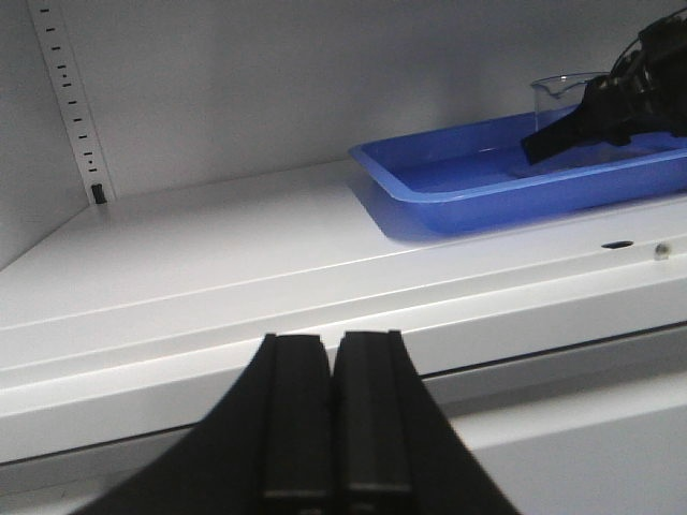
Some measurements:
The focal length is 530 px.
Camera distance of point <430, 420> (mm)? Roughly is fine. 84 mm
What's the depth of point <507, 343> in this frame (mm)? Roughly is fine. 249 mm
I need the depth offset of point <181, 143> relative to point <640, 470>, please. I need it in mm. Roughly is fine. 361 mm
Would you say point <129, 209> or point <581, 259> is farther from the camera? point <129, 209>
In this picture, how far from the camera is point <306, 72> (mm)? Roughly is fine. 623 mm
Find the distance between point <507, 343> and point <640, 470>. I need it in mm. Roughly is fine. 99 mm
